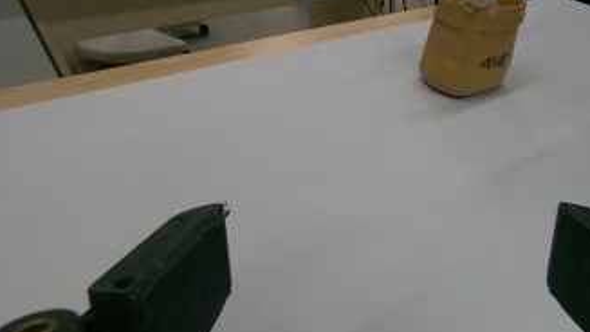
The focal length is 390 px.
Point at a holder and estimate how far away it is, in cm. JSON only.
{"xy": [470, 53], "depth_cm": 33.0}
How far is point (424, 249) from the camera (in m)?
0.23
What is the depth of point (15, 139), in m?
0.29
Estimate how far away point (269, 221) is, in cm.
24.0
